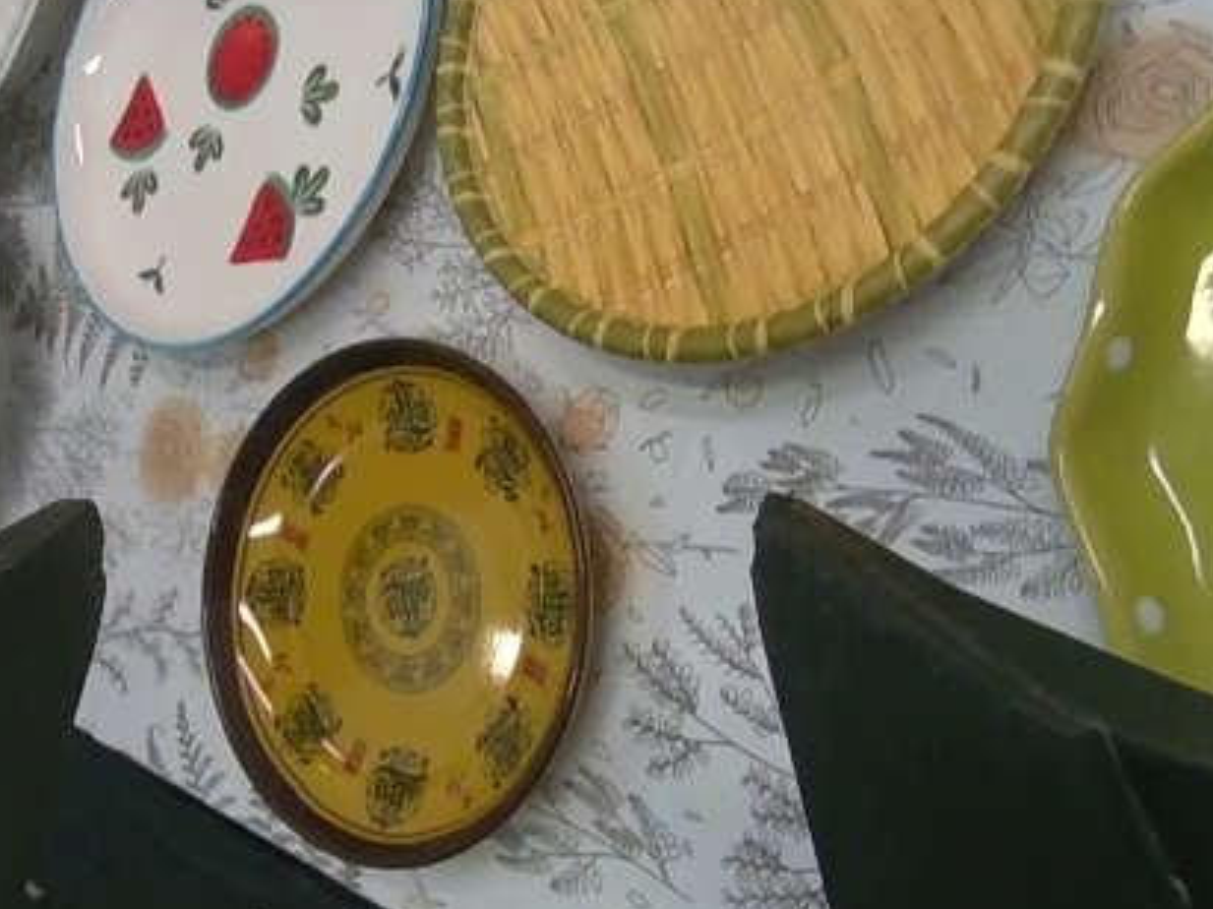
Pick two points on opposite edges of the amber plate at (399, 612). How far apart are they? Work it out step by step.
Real size ≈ 14.9 cm
Edges: (396, 340), (396, 866)
Size in the image = 866 − 340 = 526 px
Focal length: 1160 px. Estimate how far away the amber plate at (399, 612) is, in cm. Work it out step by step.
Distance from the camera = focal length × real size ÷ size in the image = 1160 × 14.9 ÷ 526 = 32.9 cm
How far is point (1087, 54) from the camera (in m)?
0.232
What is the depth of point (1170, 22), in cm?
24.1
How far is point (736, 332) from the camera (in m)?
0.270
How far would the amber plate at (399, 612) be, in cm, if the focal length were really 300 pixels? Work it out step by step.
Distance from the camera = focal length × real size ÷ size in the image = 300 × 14.9 ÷ 526 = 8.5 cm
